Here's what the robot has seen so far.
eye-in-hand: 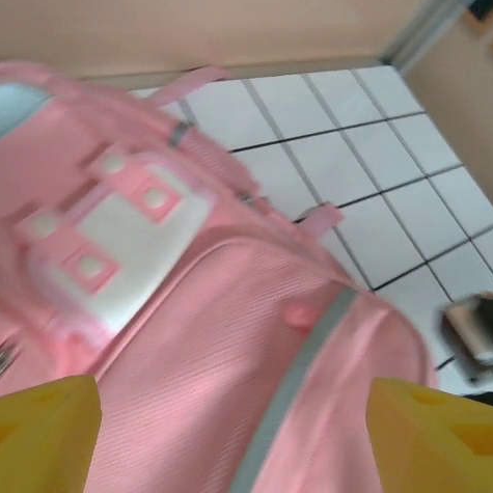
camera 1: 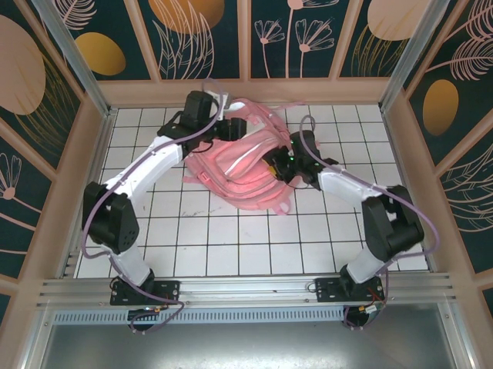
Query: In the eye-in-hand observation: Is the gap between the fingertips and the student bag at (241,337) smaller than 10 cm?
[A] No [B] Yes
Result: [A] No
